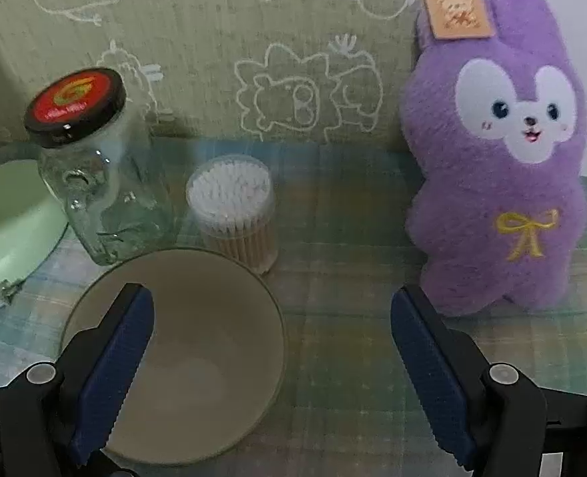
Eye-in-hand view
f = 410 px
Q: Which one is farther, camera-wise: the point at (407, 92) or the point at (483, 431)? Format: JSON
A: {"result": "point at (407, 92)"}
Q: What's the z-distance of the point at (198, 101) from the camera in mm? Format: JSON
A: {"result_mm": 346}
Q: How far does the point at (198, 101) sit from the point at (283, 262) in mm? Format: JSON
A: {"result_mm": 164}
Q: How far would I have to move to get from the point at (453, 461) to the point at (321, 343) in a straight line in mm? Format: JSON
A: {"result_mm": 118}
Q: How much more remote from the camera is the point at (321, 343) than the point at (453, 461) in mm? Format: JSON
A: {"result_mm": 56}
